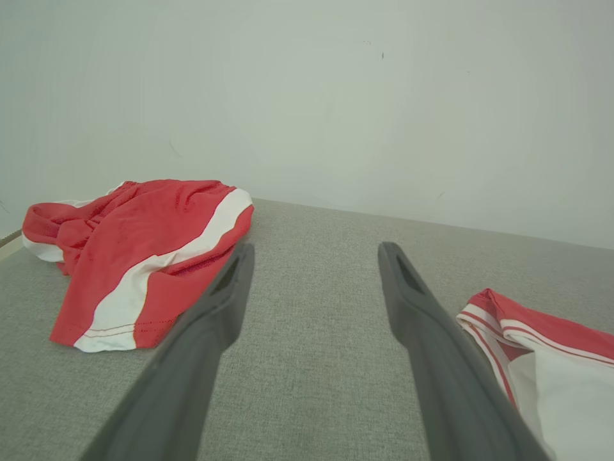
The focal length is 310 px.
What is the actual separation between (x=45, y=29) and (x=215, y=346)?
824 millimetres

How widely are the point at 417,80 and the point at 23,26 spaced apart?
0.775 meters

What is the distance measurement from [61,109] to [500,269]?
869 millimetres

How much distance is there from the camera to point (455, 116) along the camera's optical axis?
0.602 m

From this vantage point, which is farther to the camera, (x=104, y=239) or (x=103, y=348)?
(x=104, y=239)

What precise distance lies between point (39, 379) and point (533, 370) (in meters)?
0.353

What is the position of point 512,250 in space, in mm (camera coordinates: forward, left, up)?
(427, -294, -29)

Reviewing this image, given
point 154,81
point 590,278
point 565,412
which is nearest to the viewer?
point 565,412

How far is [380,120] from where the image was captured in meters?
0.617

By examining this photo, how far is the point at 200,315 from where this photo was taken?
0.248 feet

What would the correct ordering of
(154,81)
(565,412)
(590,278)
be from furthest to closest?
(154,81) > (590,278) > (565,412)

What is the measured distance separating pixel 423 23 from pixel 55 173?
850 millimetres

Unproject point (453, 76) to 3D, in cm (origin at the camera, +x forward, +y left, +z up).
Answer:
(57.5, -27.6, 28.9)

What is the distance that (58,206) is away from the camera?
0.336 meters

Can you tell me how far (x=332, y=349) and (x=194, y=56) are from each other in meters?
0.606

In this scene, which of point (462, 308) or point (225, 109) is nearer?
point (462, 308)

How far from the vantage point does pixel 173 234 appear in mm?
351

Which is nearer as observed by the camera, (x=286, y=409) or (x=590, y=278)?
(x=286, y=409)

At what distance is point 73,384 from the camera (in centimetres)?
20.1

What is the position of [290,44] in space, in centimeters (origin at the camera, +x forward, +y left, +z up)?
(57.9, 2.9, 34.4)

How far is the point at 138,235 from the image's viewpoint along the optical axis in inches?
12.46

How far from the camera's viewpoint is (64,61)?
0.614 metres

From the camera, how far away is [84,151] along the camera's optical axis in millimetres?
691
